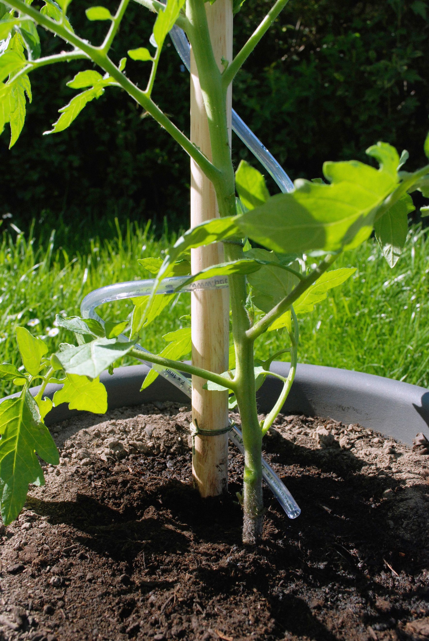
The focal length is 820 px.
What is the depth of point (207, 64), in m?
0.492
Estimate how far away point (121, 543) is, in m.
0.566
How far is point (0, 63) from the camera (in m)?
0.432
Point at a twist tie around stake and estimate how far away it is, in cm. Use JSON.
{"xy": [206, 432], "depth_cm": 61.5}
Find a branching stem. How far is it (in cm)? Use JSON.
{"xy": [185, 368], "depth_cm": 51.3}
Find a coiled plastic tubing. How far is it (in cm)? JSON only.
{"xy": [207, 282], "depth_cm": 57.7}
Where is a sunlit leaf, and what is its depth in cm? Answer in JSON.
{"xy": [394, 229], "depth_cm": 51.5}
